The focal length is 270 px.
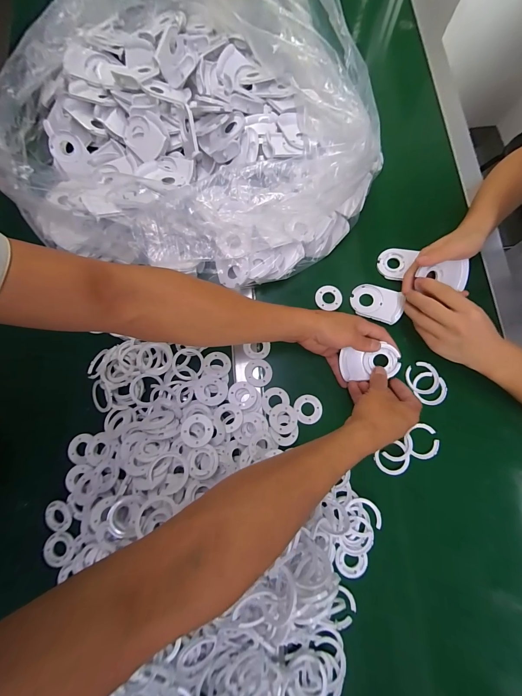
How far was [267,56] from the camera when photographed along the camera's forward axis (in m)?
0.49

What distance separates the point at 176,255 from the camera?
1.403 feet

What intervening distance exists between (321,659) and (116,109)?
3.021 ft

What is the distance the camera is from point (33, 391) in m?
0.49

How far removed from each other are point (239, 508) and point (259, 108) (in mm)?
594

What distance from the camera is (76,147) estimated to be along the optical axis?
50.9cm

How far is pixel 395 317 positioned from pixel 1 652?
0.52 meters

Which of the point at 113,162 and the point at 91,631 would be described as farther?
the point at 113,162

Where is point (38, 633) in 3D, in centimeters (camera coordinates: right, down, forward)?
(-13.3, 17.1, 16.5)

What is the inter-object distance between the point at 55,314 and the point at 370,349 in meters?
0.38

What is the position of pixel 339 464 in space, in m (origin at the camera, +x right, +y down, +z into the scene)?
(0.080, 0.120, 0.283)

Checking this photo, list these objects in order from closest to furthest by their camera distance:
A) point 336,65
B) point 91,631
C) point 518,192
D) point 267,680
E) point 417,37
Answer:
1. point 91,631
2. point 267,680
3. point 336,65
4. point 518,192
5. point 417,37

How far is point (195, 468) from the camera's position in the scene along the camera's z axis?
36.6 centimetres

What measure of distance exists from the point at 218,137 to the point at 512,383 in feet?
1.93

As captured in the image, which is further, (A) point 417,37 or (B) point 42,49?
(A) point 417,37

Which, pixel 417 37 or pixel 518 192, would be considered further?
pixel 417 37

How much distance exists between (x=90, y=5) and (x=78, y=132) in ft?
0.75

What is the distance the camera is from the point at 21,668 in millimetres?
151

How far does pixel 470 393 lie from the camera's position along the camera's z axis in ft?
1.54

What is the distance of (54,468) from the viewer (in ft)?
1.48

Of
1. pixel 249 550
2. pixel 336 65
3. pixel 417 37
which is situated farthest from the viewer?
pixel 417 37

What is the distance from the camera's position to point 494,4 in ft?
3.95

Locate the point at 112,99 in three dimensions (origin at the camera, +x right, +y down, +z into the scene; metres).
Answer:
(-0.269, -0.452, 0.499)
